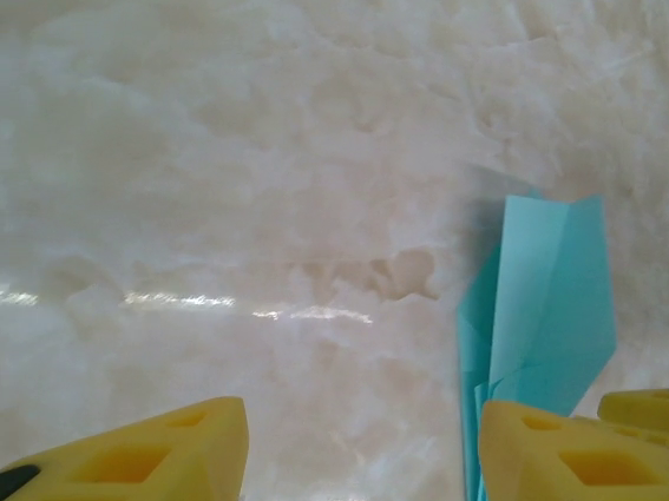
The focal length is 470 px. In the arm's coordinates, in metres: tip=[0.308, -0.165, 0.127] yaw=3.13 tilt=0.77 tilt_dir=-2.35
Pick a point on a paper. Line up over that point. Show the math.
Paper: pixel (537, 338)
Spot straight below the gripper: (206, 352)
Gap right in the image ≈ 0.173 m
Gap up in the image ≈ -0.002 m
Image right, in the arm's axes = (cos(yaw), sin(yaw)) = (cos(3.13), sin(3.13)) = (-1.000, 0.012)
Image up, in the arm's axes = (-sin(yaw), cos(yaw)) = (-0.012, -1.000)
Move = gap right × image right + gap up × image up = 0.173 × (-1.000, 0.012) + (-0.002) × (-0.012, -1.000) = (-0.173, 0.004) m
Target = tip + move = (0.308, -0.165) + (-0.173, 0.004) = (0.135, -0.161) m
Length of the move = √((-0.173)² + 0.004²) = 0.173 m
Lined up before the move (within 0.02 m)? 0.173 ≥ 0.02, so no
